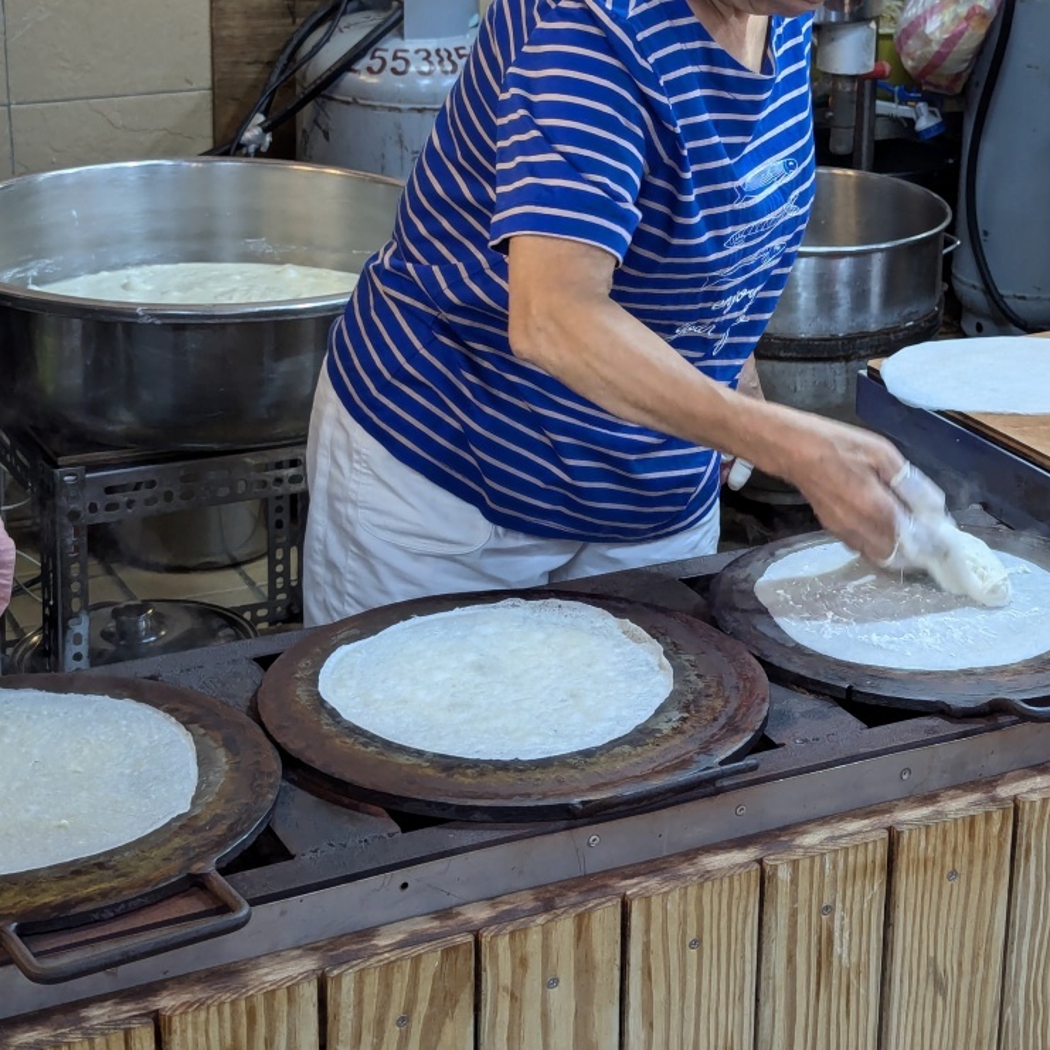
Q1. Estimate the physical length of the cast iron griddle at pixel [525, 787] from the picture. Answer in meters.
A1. 0.363 m

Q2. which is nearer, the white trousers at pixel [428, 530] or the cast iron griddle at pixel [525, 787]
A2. the cast iron griddle

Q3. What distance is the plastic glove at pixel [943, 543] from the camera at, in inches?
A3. 80.9 in

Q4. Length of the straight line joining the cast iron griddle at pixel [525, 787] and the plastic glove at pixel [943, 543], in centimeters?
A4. 43.3 cm

